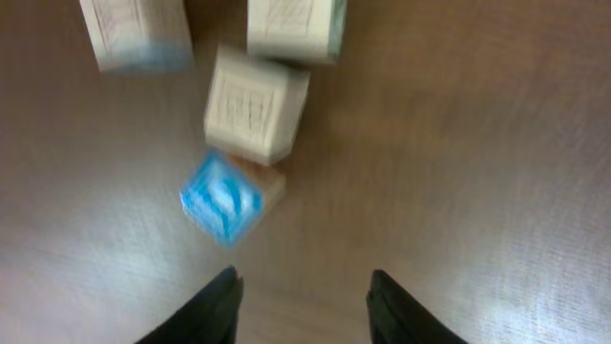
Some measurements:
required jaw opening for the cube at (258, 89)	3.9 cm
